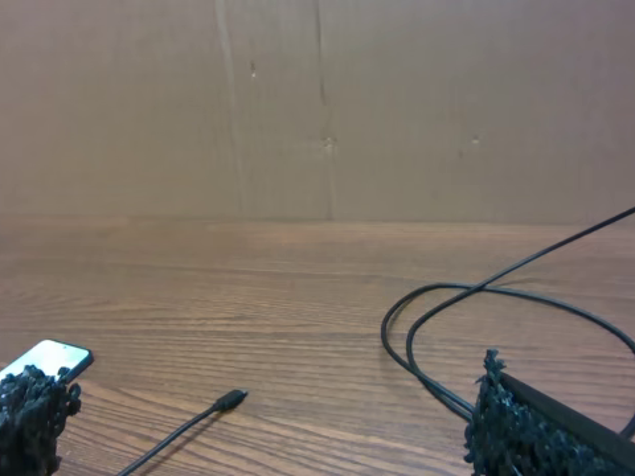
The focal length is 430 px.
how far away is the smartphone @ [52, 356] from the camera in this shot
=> 42.8 centimetres
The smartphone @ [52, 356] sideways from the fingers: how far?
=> left 22.3 centimetres
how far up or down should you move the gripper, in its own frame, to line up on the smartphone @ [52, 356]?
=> down 21.6 centimetres
